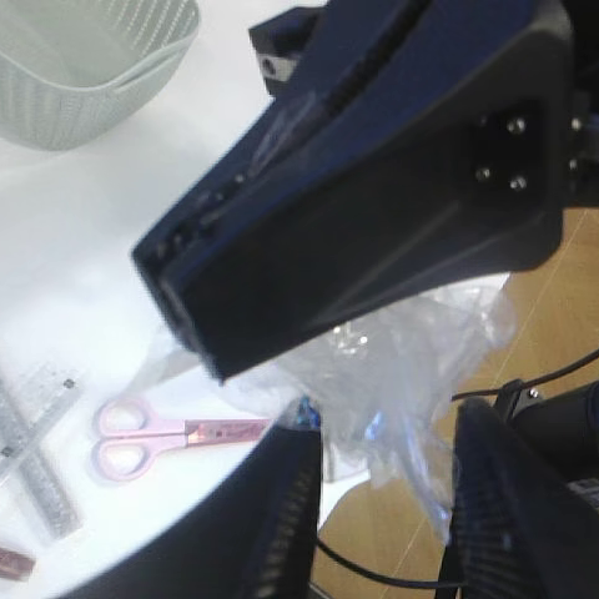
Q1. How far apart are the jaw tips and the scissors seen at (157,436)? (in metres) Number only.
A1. 0.329

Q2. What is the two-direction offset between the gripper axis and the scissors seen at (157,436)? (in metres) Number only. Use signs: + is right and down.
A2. [-0.149, 0.169]

